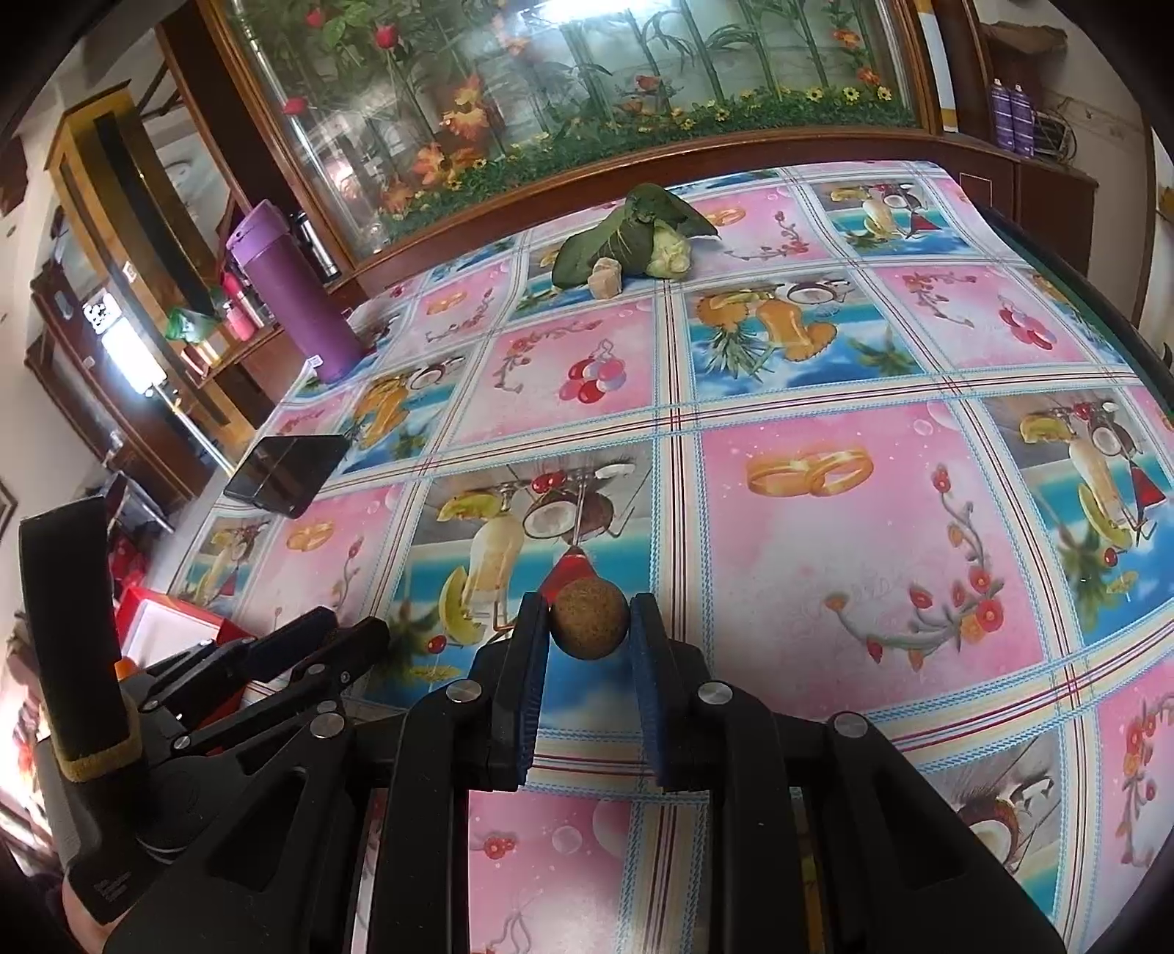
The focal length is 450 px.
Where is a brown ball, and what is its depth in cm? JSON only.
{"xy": [588, 614], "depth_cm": 11.4}
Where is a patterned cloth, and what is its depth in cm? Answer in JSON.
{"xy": [878, 472], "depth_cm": 15.1}
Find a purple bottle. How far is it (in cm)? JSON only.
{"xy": [263, 246], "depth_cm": 31.3}
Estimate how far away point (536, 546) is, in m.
0.187
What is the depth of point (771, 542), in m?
0.151
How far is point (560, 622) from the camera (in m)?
0.116
